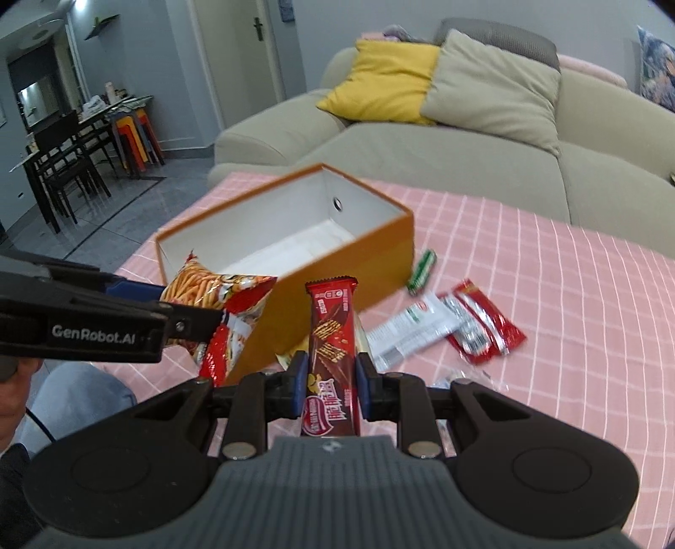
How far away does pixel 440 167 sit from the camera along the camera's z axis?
67.0cm

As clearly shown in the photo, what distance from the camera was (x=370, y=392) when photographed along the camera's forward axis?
0.10 meters

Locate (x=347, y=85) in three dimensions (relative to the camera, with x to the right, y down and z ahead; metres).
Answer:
(0.048, -0.712, 0.967)

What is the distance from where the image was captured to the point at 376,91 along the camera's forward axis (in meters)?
0.91

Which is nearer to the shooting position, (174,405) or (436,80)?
(174,405)

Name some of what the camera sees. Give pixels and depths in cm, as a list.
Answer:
- green tube [421,270]: 42.0 cm
- red packet [485,325]: 33.8 cm
- white flat pack [411,330]: 35.9 cm
- long red chocolate bar [331,338]: 15.3 cm

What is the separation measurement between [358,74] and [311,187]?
79.0 cm

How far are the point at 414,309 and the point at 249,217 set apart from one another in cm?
28.4

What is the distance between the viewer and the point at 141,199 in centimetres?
184.0

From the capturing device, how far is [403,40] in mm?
1018

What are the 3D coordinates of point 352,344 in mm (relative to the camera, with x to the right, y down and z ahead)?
(9, 28, 149)

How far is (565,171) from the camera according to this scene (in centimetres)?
63.8

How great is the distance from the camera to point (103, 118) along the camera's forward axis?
198.9cm

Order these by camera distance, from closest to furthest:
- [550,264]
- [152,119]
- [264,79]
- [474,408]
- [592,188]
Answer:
[474,408], [550,264], [592,188], [152,119], [264,79]

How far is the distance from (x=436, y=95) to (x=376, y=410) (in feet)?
3.23

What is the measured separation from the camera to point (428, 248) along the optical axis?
479 millimetres

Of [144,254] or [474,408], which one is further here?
[144,254]

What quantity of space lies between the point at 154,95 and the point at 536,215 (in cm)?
275.4
